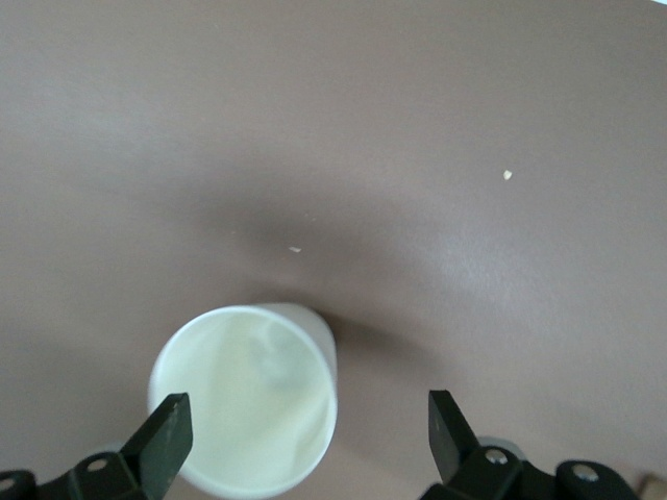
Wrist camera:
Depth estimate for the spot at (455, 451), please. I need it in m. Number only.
0.114
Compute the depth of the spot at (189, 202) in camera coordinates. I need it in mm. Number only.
247
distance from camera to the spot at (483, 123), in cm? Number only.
22.7
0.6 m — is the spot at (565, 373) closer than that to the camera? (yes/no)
yes
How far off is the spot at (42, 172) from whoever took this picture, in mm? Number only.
257
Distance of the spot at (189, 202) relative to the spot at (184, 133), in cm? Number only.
4.2
